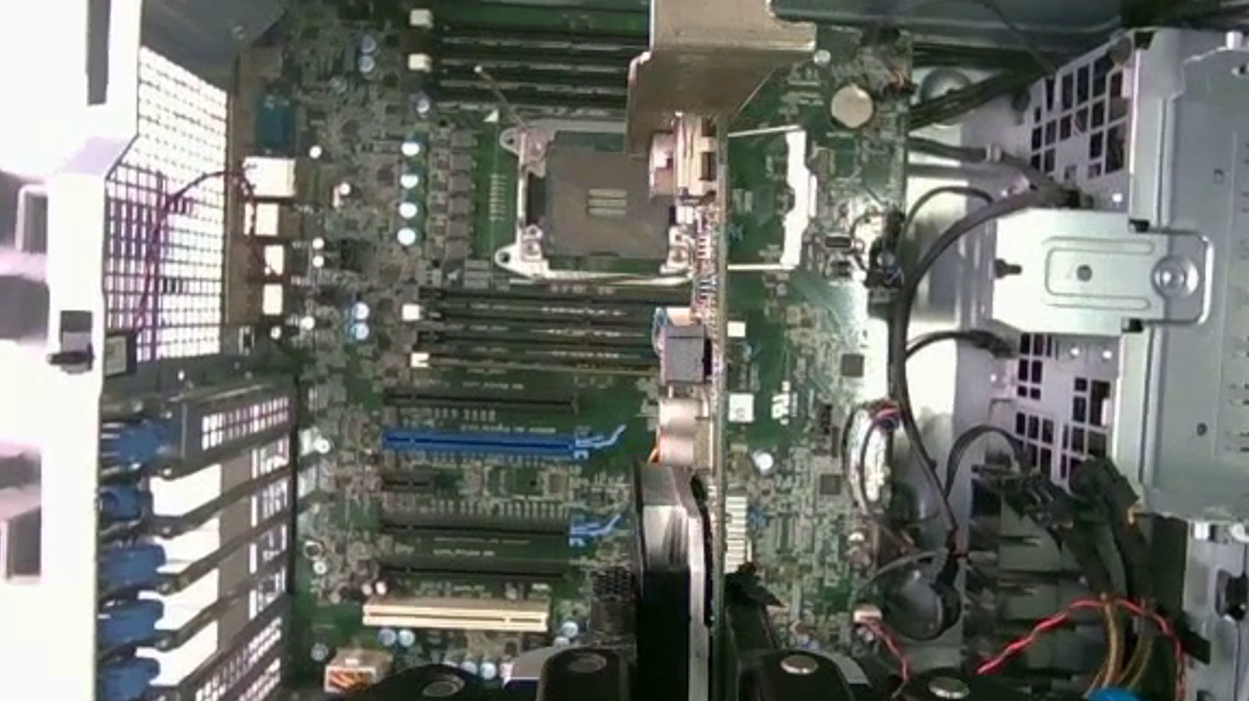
To get the plain silver metal bracket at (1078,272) out of the picture by the shortest sideways route, do I slide it left or right?
right
If I flick the plain silver metal bracket sideways toward whichever left-or-right border of the image is farthest, does it go left or right?
left
